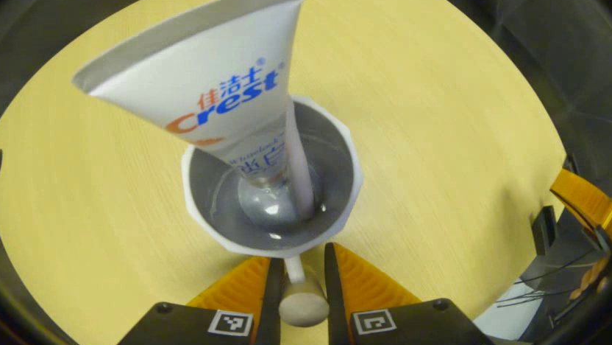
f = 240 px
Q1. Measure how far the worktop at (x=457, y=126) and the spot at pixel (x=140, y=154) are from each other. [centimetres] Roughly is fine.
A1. ~31cm

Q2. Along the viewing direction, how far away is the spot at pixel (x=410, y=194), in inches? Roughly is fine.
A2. The camera is 7in from the spot at pixel (x=410, y=194).

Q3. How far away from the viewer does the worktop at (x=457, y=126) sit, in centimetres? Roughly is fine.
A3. I'd say 19cm.

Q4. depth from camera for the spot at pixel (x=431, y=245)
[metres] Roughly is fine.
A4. Depth: 0.18m.

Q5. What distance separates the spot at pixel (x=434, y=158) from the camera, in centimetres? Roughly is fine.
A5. Its depth is about 19cm.

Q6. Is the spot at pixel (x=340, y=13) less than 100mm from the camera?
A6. no

